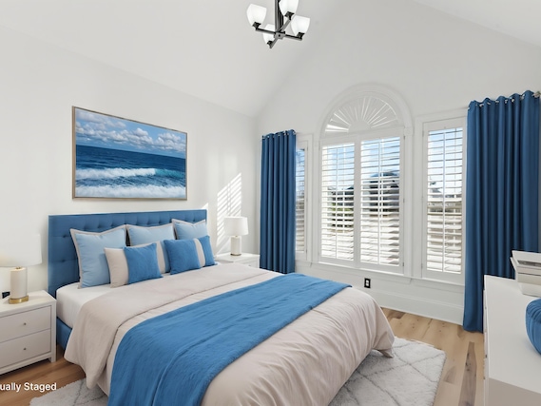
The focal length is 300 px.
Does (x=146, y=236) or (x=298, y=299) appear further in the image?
(x=146, y=236)

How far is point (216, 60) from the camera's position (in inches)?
147

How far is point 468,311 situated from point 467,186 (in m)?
1.26

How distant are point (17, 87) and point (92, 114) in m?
0.59

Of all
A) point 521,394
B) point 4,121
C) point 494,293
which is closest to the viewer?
point 521,394

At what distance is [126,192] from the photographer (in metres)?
3.30

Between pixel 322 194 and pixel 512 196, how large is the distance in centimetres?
209

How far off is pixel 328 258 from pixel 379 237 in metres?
0.81

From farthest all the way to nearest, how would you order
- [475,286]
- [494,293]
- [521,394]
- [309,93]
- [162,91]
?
[309,93]
[162,91]
[475,286]
[494,293]
[521,394]

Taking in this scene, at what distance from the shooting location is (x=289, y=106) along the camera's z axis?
179 inches

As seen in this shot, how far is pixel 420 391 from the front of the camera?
80.0 inches

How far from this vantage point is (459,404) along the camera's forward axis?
1920 mm

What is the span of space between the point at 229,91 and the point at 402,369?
12.5 feet

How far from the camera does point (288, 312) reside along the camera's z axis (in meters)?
1.95

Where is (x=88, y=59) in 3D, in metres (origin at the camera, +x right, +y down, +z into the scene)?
(-1.79, -1.42, 2.98)

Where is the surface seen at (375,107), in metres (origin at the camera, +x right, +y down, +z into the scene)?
(1.31, -1.19, 3.73)

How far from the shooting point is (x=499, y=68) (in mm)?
2919

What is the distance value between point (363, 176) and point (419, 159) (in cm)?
68

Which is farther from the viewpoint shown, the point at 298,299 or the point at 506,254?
the point at 506,254

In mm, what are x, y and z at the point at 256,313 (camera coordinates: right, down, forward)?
(-90, 710, 1929)

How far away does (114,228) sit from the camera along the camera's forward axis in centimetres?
303

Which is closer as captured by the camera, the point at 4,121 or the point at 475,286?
the point at 4,121

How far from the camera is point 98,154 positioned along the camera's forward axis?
3.06 metres
